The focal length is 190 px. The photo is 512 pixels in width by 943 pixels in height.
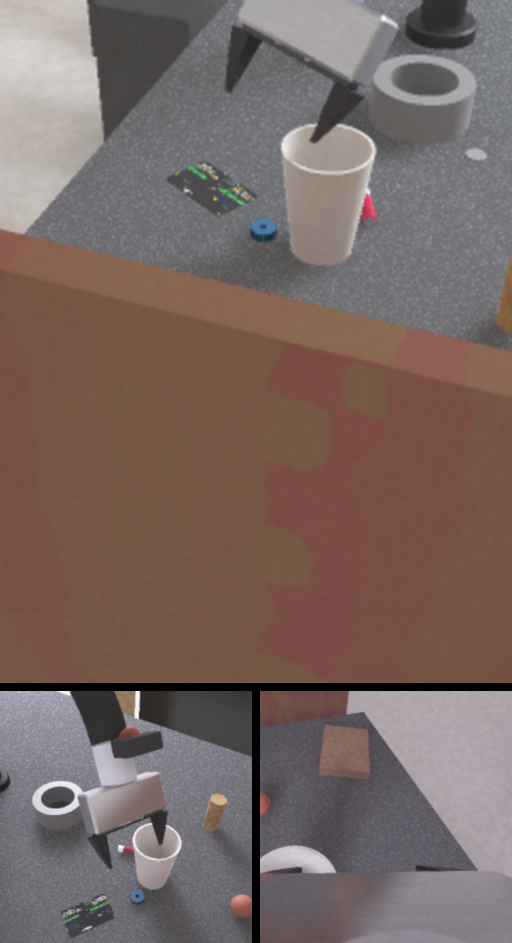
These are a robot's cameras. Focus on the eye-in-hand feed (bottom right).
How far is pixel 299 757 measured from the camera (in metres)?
0.361

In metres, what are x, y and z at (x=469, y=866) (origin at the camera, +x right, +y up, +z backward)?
(0.123, -0.081, -0.345)

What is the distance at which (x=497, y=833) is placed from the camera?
5.505 ft

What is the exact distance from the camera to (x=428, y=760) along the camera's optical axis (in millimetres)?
1931

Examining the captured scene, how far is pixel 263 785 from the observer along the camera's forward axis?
302mm

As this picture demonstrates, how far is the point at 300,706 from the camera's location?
50.5 centimetres

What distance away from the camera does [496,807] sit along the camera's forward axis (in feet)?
5.994

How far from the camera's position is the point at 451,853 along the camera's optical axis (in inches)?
13.67

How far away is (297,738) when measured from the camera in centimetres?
38.7

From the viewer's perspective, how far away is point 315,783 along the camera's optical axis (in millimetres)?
339
